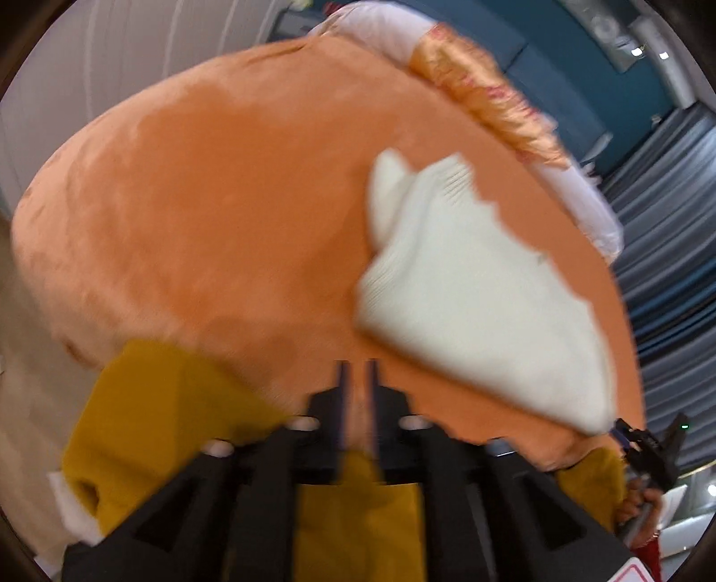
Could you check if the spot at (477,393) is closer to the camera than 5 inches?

no

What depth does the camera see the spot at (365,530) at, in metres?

0.136 metres

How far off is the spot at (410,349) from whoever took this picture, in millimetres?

202 millimetres

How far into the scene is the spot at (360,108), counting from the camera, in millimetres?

384 millimetres

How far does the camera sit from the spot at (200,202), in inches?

7.2 inches

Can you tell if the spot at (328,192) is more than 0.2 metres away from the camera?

yes

